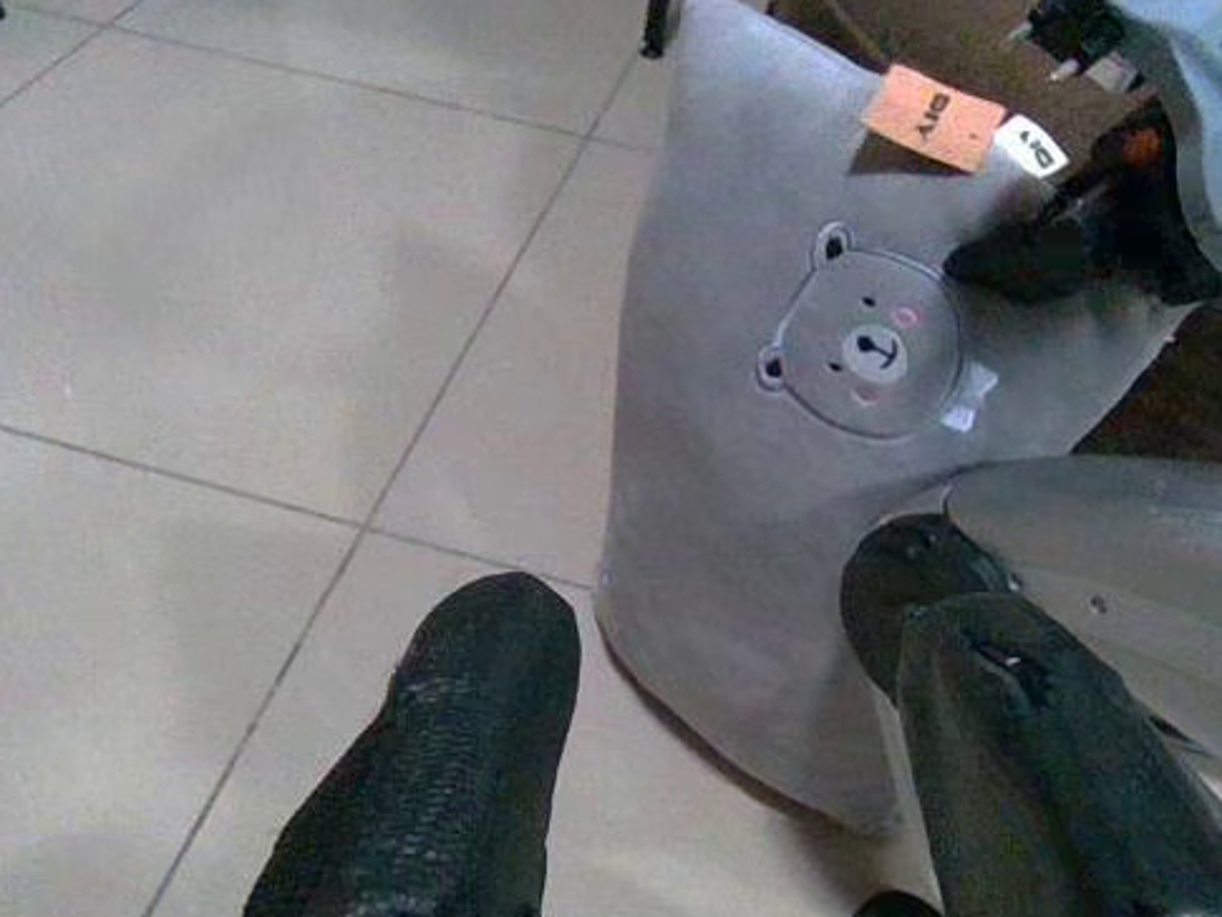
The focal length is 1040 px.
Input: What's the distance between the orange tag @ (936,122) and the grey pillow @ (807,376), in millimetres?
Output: Approximately 108 mm.
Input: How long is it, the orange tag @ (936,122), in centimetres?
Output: About 5.0 cm, I think.
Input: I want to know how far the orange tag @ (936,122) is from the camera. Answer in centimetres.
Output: 39.5 cm from the camera.
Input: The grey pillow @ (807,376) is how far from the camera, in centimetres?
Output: Maybe 42.6 cm.
